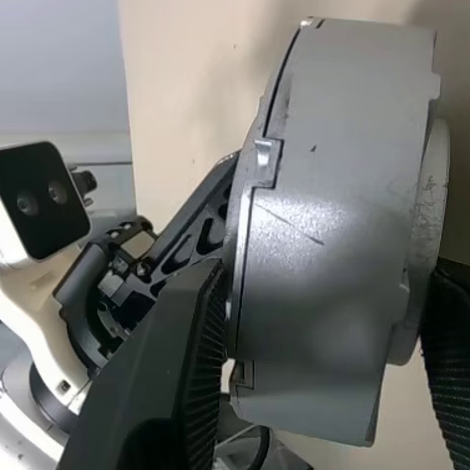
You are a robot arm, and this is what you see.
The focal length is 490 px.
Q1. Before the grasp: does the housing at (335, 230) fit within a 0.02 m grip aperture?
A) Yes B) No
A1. B)

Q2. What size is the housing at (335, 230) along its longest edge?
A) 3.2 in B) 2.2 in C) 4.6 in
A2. A)

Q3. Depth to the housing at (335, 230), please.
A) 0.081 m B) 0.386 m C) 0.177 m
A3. A)

